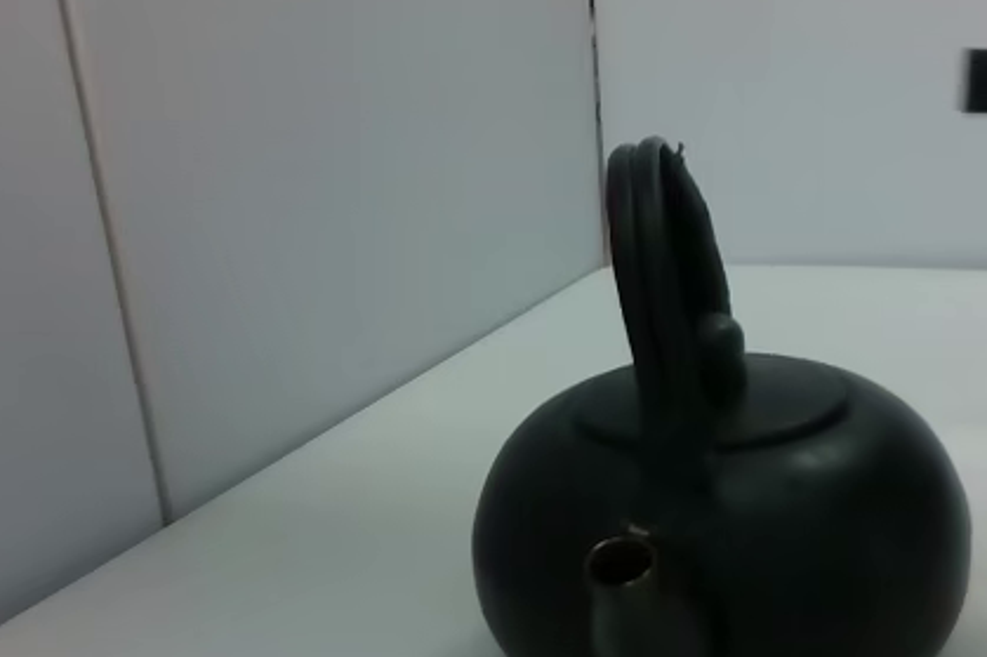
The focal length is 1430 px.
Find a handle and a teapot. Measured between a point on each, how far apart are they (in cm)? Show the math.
Handle: pixel (667, 267), depth ~ 34.1 cm
Teapot: pixel (719, 538), depth ~ 33.9 cm
Gap in the image plane ~ 6.6 cm
Depth gap = 34.1 - 33.9 = 0.2 cm
Total distance = sqrt(gap in the image plane**2 + depth gap**2) = sqrt(6.6**2 + 0.2**2) = 6.6 cm
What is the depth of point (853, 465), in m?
0.346
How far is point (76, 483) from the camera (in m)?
0.533
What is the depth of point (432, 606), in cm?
48.1
